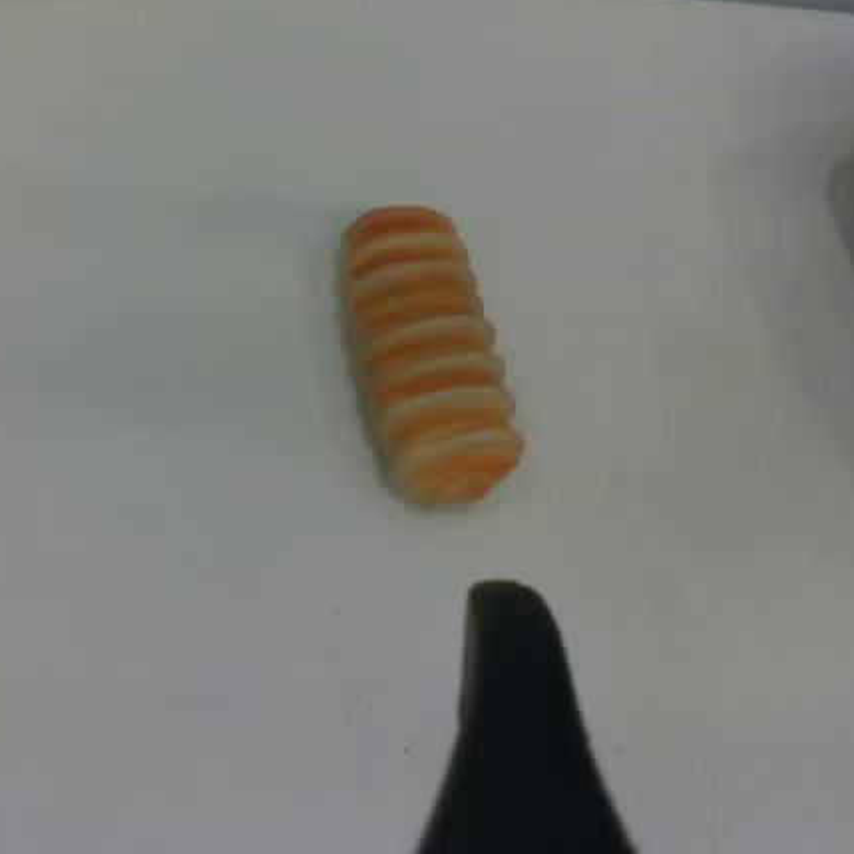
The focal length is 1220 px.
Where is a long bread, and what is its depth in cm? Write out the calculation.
Location: (430, 353)
Endpoints: (354, 375), (494, 336)
Size in pixels = √((494 − 354)² + (375 − 336)²) = 145 px
Real size ≈ 6.6 cm
Distance = focal length × real size / size in pixels = 1220 × 6.6 / 145 = 55.5 cm
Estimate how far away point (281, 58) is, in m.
0.654
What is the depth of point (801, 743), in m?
0.509
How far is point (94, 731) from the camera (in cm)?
48.0
